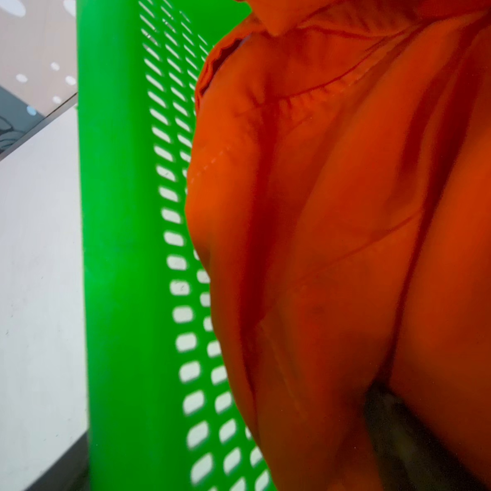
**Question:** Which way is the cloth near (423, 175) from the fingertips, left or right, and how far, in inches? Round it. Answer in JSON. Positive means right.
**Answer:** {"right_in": 2}

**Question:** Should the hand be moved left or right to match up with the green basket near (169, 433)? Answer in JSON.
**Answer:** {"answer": "left"}

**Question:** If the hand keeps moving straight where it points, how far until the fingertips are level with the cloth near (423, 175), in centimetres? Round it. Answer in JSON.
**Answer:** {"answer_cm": 2}

